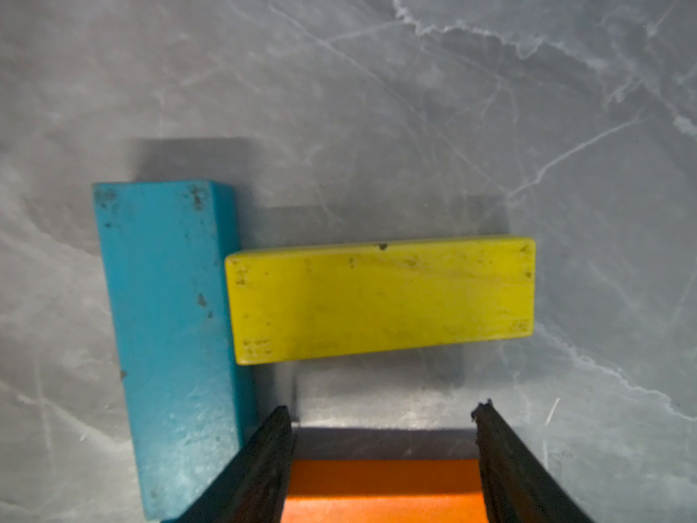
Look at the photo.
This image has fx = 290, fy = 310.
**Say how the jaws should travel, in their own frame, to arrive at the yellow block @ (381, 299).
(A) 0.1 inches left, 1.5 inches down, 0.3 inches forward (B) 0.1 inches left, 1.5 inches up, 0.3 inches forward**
B

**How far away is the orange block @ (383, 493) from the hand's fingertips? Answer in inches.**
1 inch

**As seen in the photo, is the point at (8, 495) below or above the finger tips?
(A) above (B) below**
B

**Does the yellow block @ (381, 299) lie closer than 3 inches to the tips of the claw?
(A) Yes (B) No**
A

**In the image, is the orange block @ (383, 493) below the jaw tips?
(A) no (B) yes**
B

